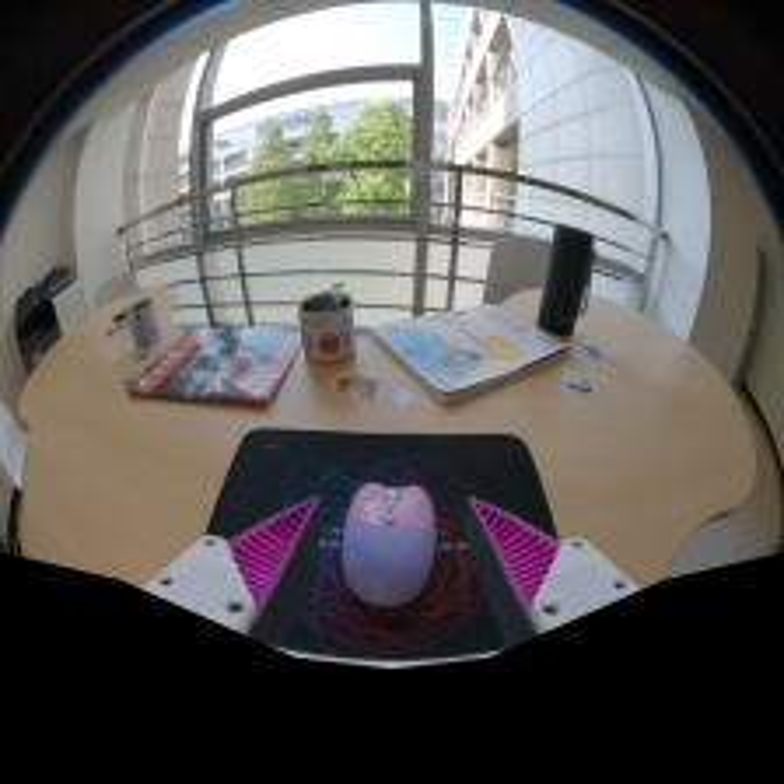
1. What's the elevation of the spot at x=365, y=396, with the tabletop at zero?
0.0cm
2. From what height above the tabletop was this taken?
22.7cm
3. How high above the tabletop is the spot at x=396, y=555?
4.0cm
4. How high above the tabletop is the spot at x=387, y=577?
3.6cm
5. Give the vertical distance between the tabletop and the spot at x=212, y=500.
0.0cm
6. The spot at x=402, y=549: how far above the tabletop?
4.0cm
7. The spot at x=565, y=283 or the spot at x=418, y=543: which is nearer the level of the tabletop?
The spot at x=418, y=543
